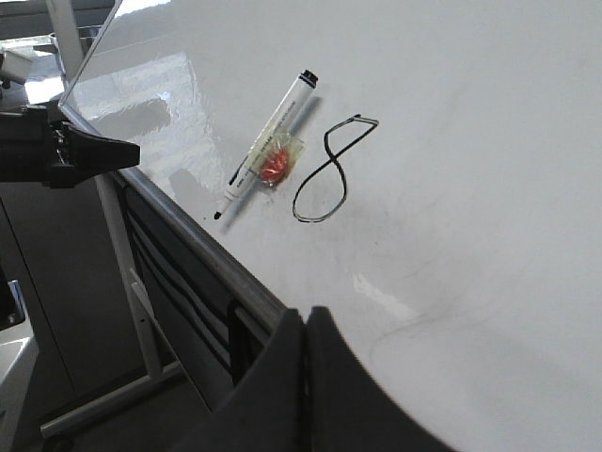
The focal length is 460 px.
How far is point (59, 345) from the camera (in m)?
1.15
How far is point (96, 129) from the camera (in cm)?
69.2
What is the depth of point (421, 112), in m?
0.30
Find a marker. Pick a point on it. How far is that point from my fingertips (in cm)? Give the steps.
Where the fingertips would meet: at (307, 341), depth ≈ 11.7 cm
Marker: at (299, 91), depth ≈ 34.9 cm
Ahead = object depth - fingertip depth = 34.9 - 11.7 = 23.2 cm
Right of the fingertips ≈ -0.5 cm
Down from the fingertips ≈ -12.6 cm
Total distance = √(ahead² + right² + down²) = √(23.2² + (-0.5)² + (-12.6)²) = 26.4 cm
